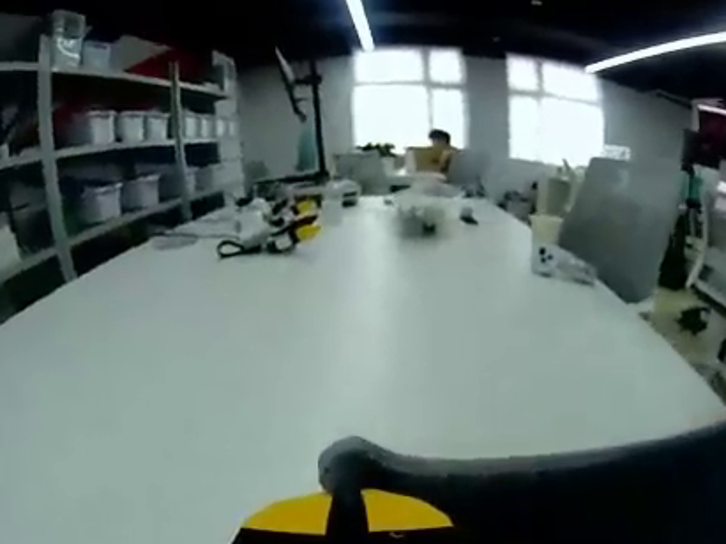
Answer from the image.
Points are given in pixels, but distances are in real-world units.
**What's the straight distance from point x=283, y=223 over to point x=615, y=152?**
Roughly 6.17 m

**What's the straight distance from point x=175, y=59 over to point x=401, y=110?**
Roughly 3.23 m

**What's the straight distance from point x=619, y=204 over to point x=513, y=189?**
Roughly 4.93 m

